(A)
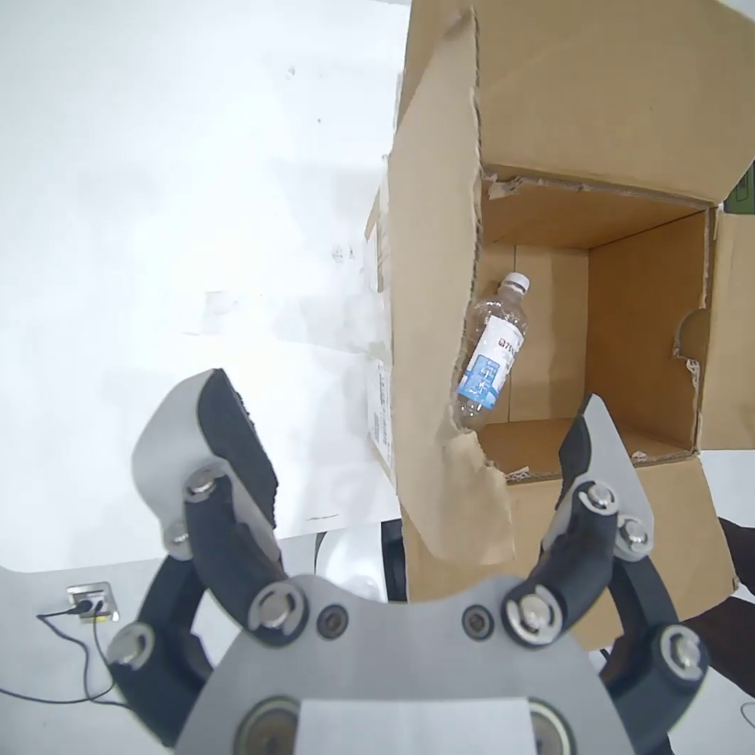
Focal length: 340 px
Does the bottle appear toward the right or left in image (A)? right
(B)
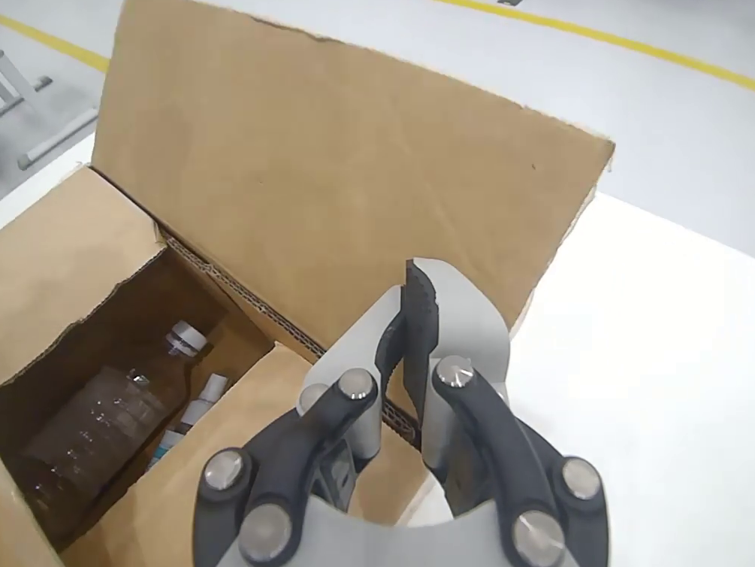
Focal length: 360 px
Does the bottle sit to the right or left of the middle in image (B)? left
